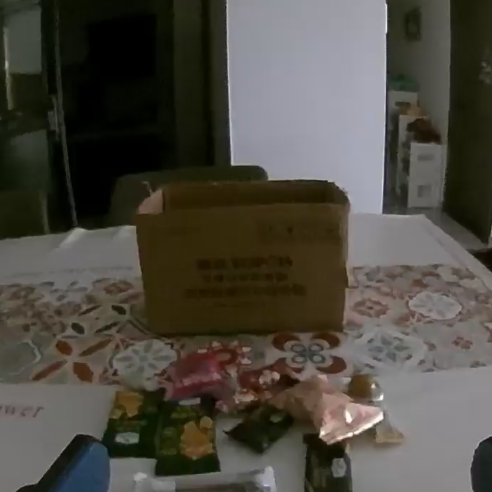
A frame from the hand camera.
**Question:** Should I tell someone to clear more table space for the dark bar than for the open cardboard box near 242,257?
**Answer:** no

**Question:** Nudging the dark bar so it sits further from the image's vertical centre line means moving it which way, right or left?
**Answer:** right

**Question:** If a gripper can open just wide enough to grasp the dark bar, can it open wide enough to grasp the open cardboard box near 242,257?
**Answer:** no

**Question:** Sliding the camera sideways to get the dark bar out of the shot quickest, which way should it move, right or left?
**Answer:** left

